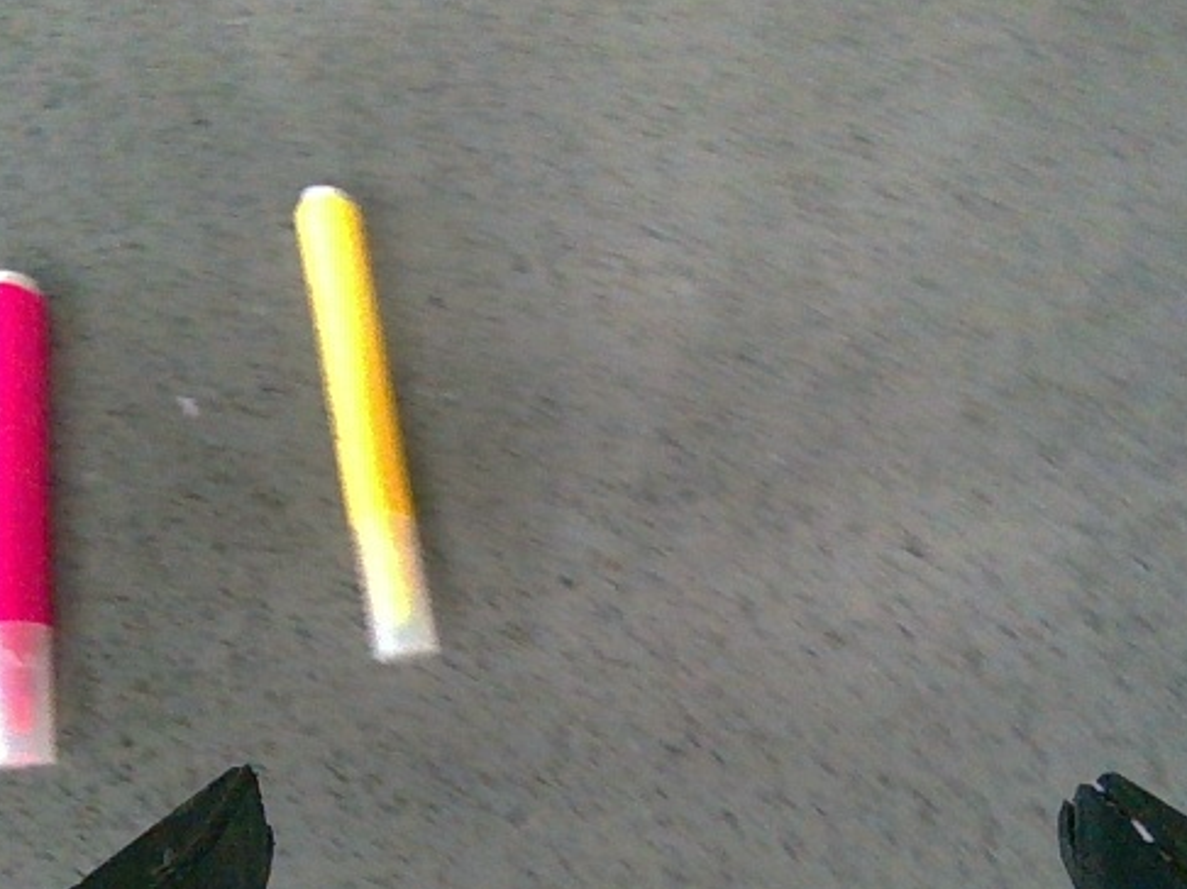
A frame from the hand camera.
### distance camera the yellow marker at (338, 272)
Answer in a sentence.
It's about 0.26 metres away.

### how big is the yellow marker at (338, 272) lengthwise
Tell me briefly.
0.13 metres.

